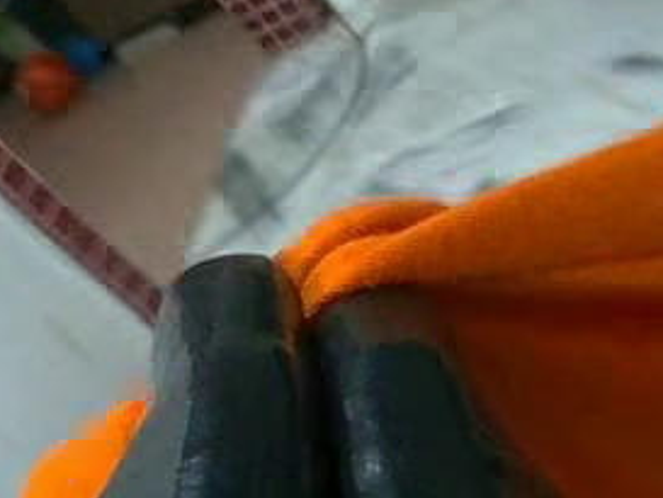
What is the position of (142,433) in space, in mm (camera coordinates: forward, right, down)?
(71, -14, 13)

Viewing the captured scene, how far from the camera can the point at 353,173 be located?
62.37 inches

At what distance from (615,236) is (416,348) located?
0.026m

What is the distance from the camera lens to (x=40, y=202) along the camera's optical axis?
1273mm

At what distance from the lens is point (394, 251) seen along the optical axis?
0.088 m

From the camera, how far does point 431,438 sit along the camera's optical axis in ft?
0.220

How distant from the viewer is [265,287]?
8.6 centimetres

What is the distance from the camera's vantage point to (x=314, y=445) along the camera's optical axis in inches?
2.71

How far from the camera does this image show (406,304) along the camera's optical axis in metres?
0.083

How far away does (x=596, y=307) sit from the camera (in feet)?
0.309

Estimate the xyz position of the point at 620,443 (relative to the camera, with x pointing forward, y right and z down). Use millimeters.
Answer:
(95, 27, 18)

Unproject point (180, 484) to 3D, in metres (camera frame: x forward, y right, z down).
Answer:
(0.063, -0.010, 0.015)

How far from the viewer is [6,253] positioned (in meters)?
1.223
